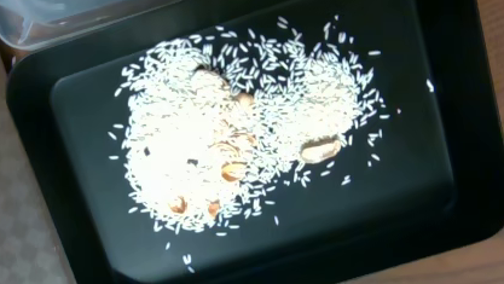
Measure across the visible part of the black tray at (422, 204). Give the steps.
Actual span ≈ 27.5 cm
Opposite edges: (47, 203), (488, 73)
Span in the image = √((488 - 47)² + (203 - 73)²) = 460 px
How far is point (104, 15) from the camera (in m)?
0.253
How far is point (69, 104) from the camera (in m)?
0.264
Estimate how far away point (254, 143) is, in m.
0.265
